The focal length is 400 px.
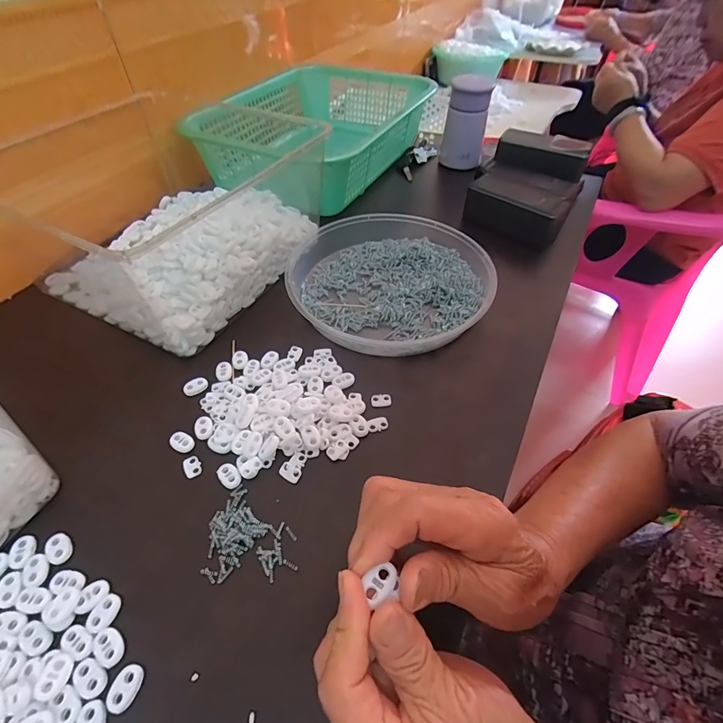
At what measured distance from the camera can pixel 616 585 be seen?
0.977ft

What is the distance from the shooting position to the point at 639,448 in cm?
31.1

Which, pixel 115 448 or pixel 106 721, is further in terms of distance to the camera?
pixel 115 448

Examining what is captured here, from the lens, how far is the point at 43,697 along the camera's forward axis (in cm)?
23.0

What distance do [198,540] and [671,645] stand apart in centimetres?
30.6

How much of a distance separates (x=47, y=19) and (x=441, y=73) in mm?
1290

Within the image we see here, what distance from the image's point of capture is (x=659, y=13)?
1599 mm

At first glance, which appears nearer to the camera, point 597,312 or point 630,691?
point 630,691

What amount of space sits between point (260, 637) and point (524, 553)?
17.7 cm

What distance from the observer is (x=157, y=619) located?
264mm

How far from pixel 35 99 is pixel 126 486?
17.45 inches

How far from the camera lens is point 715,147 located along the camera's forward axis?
29.37 inches

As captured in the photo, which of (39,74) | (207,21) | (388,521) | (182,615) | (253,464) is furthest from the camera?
(207,21)

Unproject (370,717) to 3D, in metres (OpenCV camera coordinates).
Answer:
(0.004, 0.143, 0.161)

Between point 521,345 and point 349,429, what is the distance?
0.706 feet

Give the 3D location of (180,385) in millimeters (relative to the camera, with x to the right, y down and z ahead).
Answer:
(-177, 23, 390)

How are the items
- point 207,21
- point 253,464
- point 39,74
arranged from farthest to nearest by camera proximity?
point 207,21
point 39,74
point 253,464

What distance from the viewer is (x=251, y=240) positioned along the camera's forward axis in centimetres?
45.2

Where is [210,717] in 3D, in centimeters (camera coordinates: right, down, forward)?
(-8.8, 20.7, 23.2)

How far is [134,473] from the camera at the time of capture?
13.09 inches

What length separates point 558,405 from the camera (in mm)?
1269

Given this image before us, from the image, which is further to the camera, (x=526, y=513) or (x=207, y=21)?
(x=207, y=21)

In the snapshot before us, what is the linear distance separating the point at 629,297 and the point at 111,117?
1.211 m
